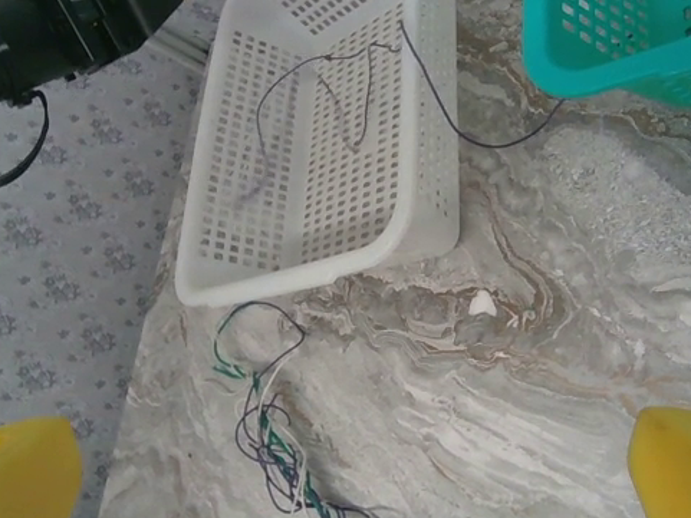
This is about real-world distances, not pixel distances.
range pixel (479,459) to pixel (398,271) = 15 cm
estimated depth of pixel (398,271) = 45 cm
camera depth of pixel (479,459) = 36 cm
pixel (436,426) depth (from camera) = 39 cm
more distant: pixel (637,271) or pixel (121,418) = pixel (121,418)
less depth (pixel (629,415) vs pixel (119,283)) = pixel (629,415)
